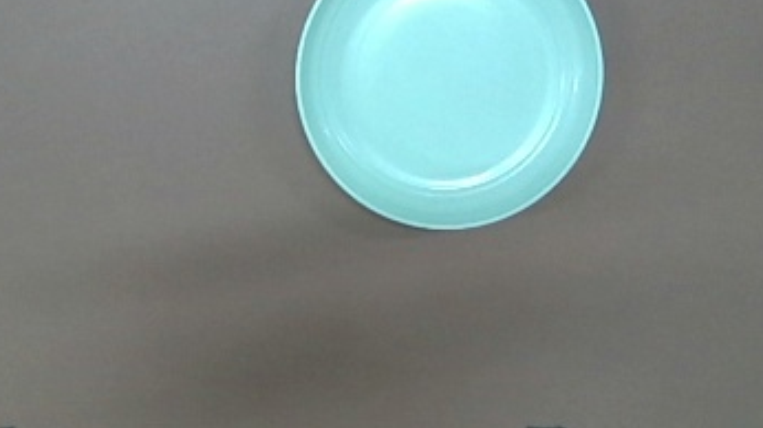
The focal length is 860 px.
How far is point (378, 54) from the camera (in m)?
0.56
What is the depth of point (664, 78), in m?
0.57
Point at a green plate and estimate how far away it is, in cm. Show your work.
Location: (450, 76)
Edge pixels: (294, 76), (603, 76)
Apparent span = 603 - 294 = 309 px
Physical span ≈ 19.8 cm
Depth = focal length * physical span / apparent span = 860 * 19.8 / 309 = 55.1 cm
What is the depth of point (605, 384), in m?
0.59
